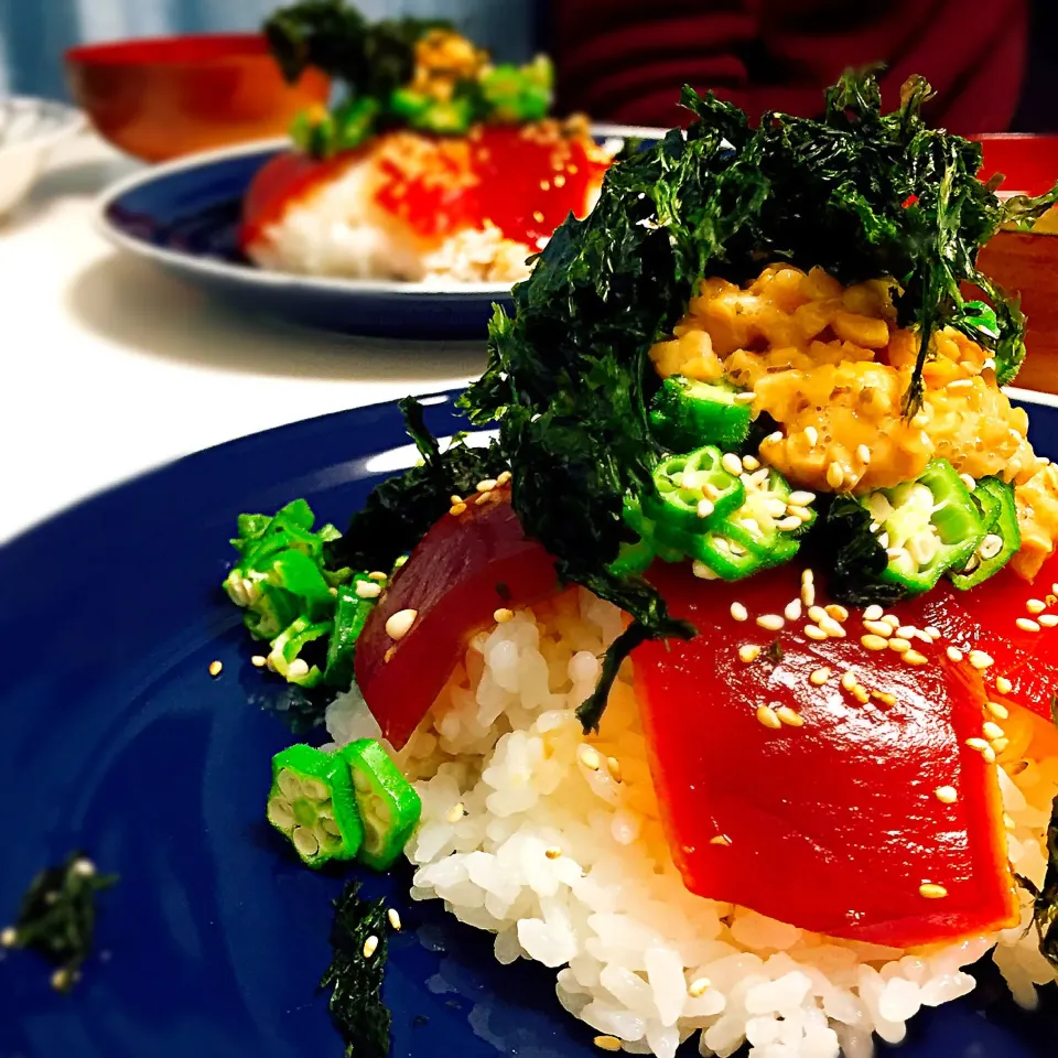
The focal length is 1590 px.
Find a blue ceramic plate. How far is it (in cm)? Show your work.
Position in the image: (215, 261)
Edge pixels: (96, 208), (506, 305)
Size in pixels = √((506 − 96)² + (305 − 208)²) = 421 px
Physical size ≈ 15.2 cm
Distance from the camera = focal length × physical size / size in pixels = 1590 × 15.2 / 421 = 57.4 cm
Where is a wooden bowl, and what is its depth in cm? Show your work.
Position in the image: (187, 92)
Edge pixels: (71, 92), (328, 94)
Size in pixels = √((328 − 71)² + (94 − 92)²) = 257 px
Physical size ≈ 12.8 cm
Distance from the camera = focal length × physical size / size in pixels = 1590 × 12.8 / 257 = 79.2 cm
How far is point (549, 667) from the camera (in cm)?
38.6
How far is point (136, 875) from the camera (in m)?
0.355
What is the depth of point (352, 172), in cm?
66.9
